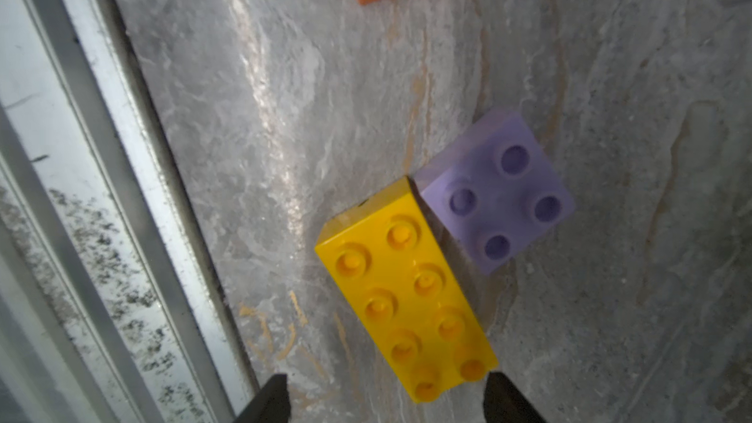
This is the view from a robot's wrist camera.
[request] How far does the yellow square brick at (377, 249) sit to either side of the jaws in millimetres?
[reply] 5 mm left
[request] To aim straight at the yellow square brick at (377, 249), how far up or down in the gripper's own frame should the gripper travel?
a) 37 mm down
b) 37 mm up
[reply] b
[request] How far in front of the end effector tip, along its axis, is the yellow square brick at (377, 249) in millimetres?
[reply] 15 mm
